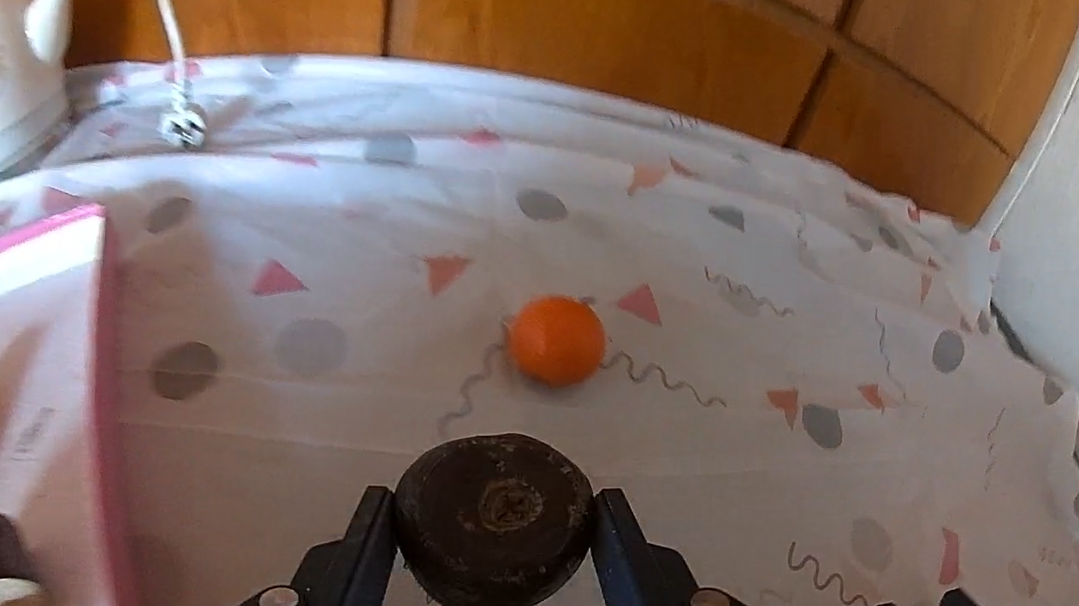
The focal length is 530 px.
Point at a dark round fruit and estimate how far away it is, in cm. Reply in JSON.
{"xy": [494, 516], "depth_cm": 10.1}
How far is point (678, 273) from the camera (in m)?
0.294
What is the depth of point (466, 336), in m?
0.232
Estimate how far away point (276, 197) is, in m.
0.263
